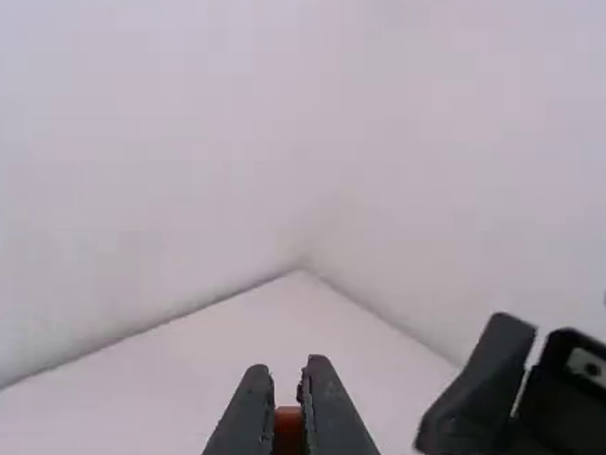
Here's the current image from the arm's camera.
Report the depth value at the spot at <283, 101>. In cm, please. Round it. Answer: approx. 80 cm
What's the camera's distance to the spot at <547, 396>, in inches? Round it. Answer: approx. 10 in
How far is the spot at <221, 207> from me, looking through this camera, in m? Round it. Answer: approx. 0.78 m
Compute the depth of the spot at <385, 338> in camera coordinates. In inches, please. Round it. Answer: approx. 39 in
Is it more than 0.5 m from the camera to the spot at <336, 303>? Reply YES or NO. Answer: YES
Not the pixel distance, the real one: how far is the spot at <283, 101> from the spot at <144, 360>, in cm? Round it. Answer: approx. 41 cm
